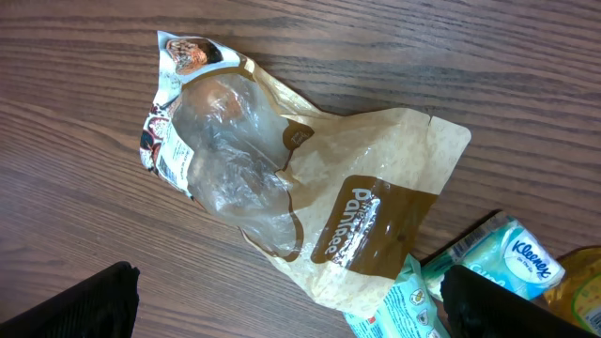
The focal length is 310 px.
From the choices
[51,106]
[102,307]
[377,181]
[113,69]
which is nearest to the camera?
[102,307]

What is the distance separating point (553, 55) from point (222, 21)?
0.22 metres

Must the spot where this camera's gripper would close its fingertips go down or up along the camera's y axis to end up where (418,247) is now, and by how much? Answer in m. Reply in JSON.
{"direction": "down", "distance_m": 0.027}

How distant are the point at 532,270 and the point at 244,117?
0.21m

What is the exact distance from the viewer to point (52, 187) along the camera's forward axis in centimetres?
29.8

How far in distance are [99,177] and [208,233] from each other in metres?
0.12

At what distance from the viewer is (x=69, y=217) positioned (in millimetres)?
306

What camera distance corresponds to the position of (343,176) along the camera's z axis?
0.17 metres

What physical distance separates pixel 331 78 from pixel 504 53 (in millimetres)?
108

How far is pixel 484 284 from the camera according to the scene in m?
0.08

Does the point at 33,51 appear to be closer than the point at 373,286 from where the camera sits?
No

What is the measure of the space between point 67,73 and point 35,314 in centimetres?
26.5

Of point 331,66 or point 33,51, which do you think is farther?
point 33,51

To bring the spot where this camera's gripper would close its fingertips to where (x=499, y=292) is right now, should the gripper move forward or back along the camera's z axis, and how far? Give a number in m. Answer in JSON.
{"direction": "back", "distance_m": 0.022}

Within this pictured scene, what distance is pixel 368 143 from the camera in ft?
0.56

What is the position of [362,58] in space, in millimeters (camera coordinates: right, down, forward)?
(43, -74, 206)

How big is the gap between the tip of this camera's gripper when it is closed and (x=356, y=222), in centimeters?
9.9

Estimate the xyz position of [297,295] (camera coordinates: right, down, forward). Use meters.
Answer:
(-0.001, 0.115, 0.274)

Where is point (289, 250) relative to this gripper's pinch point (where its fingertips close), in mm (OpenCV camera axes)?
(-5, 20, 108)

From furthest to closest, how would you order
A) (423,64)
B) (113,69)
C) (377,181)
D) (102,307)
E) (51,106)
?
(51,106) > (113,69) > (423,64) > (377,181) > (102,307)

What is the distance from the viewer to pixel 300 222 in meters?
0.19

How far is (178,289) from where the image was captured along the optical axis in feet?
0.99

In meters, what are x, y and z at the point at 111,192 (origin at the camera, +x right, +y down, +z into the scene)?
(-0.175, 0.023, 0.284)

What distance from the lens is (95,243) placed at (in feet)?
1.01

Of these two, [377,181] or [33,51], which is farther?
[33,51]

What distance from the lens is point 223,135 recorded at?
191 mm

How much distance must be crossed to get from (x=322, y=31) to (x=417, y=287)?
0.19m
